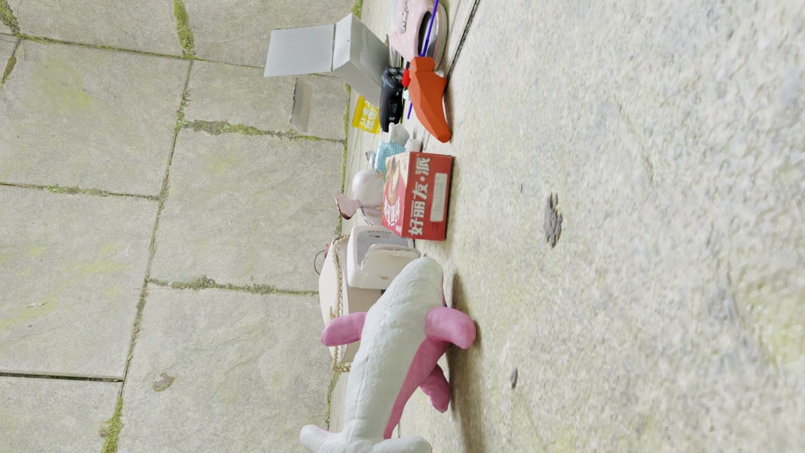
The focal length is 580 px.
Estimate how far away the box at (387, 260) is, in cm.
91.4
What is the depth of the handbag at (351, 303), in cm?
104.7
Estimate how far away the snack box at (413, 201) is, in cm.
84.2
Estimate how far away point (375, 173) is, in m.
1.014
